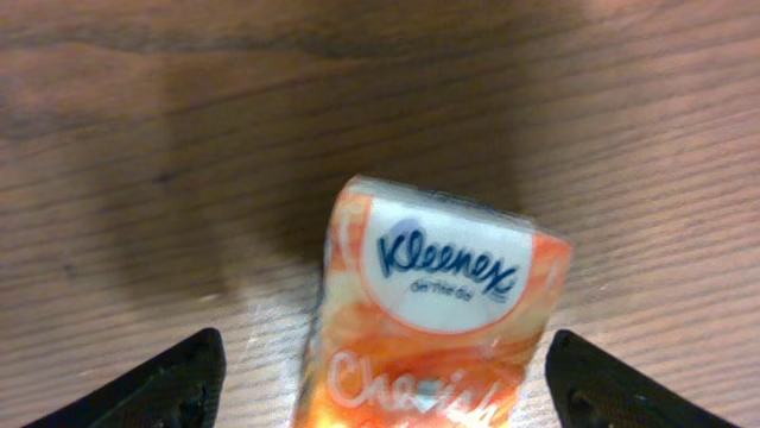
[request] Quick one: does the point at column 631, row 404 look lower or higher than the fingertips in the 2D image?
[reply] In the 2D image, the point at column 631, row 404 appears lower than the fingertips.
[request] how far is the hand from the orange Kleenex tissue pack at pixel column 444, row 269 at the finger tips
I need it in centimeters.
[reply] The fingertips are 3.2 cm from the orange Kleenex tissue pack at pixel column 444, row 269.
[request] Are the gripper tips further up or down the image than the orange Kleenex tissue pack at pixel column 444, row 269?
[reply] The gripper tips are further down in the image.
